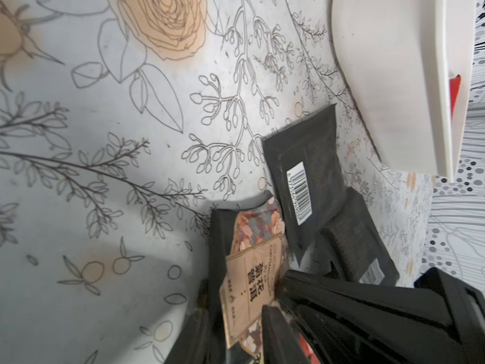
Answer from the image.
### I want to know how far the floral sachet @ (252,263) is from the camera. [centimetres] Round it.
About 12 centimetres.

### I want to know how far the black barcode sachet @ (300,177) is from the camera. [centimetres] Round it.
About 16 centimetres.

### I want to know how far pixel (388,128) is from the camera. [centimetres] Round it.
About 22 centimetres.

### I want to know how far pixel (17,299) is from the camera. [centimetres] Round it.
About 6 centimetres.

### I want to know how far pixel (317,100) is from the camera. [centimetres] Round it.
About 17 centimetres.

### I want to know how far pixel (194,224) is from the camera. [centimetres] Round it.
About 11 centimetres.

